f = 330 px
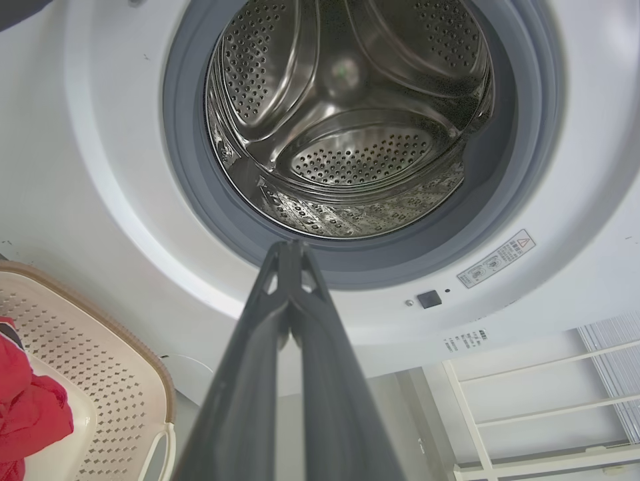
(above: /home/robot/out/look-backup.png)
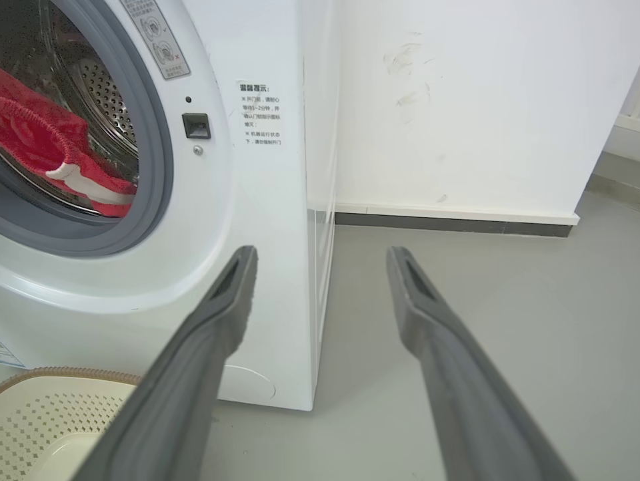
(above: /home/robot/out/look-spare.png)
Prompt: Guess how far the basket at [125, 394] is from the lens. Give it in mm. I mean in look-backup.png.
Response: Roughly 436mm from the viewpoint.

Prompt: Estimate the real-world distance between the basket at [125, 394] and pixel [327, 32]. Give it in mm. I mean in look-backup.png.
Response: Close to 659mm.

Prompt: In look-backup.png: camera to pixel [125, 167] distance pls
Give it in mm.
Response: I'd say 329mm.

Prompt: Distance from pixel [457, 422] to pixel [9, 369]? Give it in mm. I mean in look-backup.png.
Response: roughly 2430mm

